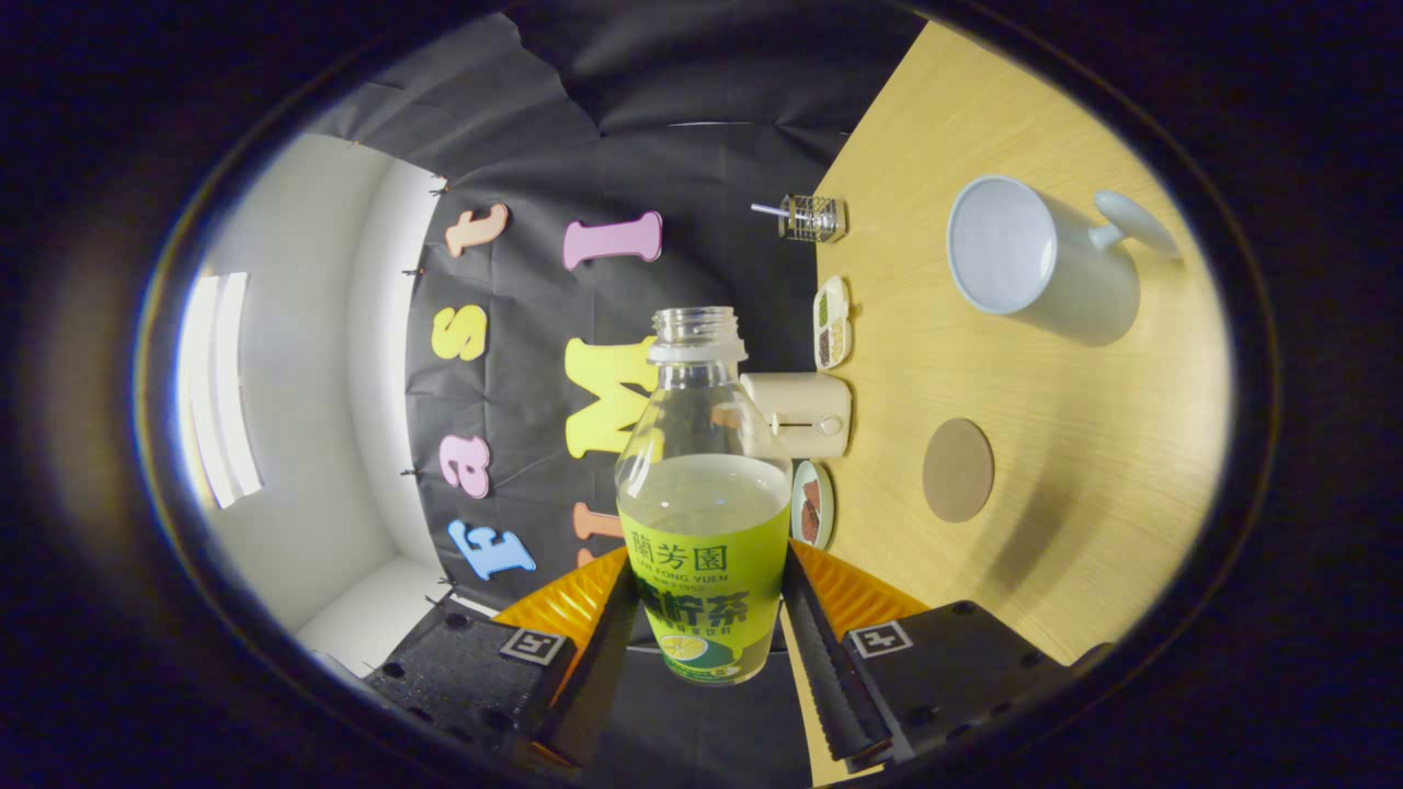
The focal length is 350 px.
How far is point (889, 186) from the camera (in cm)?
35.5
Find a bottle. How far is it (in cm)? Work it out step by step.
Pixel: (704, 472)
Opposite edges: (617, 496), (790, 496)
Size in pixels = 790 - 617 = 173 px
Physical size ≈ 5.0 cm
Depth = focal length * physical size / size in pixels = 350 * 5.0 / 173 = 10.1 cm
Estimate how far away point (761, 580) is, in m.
0.097
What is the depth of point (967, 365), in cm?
26.1
